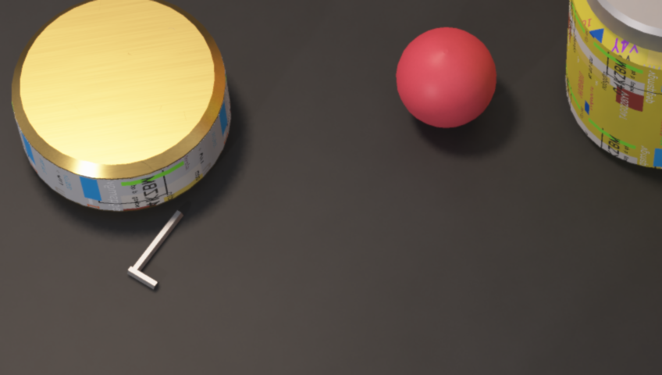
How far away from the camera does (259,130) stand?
1.132 metres

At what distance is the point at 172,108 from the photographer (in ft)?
3.602

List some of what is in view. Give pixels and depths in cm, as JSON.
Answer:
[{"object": "hex key", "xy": [151, 250], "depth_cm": 110.4}, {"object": "ball", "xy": [446, 77], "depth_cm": 109.6}]

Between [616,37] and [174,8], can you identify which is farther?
[174,8]

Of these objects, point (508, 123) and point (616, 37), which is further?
point (508, 123)

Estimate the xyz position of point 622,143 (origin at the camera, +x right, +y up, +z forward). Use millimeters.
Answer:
(114, 17, 1100)

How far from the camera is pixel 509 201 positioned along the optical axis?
1.111m

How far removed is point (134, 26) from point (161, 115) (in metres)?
0.043

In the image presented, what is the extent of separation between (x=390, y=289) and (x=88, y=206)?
125mm

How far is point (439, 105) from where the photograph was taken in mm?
1100

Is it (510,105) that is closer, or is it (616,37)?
(616,37)

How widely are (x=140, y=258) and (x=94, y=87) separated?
70 millimetres

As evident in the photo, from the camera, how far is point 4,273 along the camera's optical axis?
1106mm

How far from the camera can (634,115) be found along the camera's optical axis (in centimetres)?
107.7

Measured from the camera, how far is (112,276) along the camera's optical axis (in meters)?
1.103

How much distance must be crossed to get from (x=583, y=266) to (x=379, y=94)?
11.2 centimetres

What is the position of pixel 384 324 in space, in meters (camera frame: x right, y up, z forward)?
(0.021, -0.053, 1.087)

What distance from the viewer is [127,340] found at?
1.089 meters
